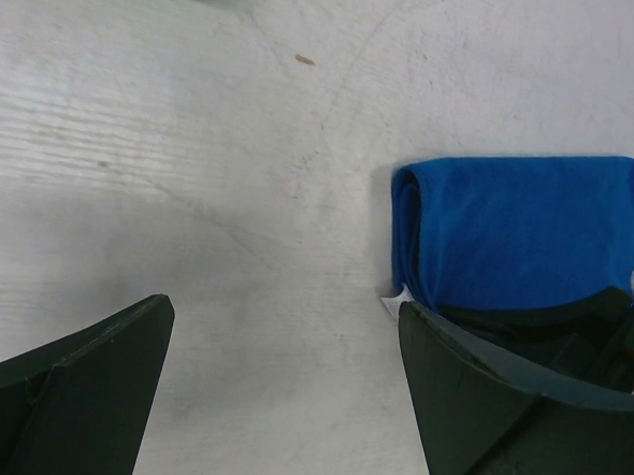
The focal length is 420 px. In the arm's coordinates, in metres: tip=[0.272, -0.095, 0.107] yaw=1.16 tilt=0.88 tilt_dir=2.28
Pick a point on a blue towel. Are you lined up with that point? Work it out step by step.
Blue towel: pixel (494, 232)
Going straight down, the gripper lands at: (210, 272)
Gap right in the image ≈ 0.215 m
Gap up in the image ≈ 0.019 m
Image right, in the arm's axes = (cos(yaw), sin(yaw)) = (cos(1.16), sin(1.16)) = (0.399, 0.917)
Image up, in the arm's axes = (-sin(yaw), cos(yaw)) = (-0.917, 0.399)
Move = gap right * image right + gap up * image up = 0.215 * (0.399, 0.917) + 0.019 * (-0.917, 0.399) = (0.068, 0.205) m
Target = tip + move = (0.272, -0.095) + (0.068, 0.205) = (0.340, 0.110) m
Distance to move = sqrt(0.068^2 + 0.205^2) = 0.216 m
Lined up (within 0.02 m)? 0.216 >= 0.02, so no
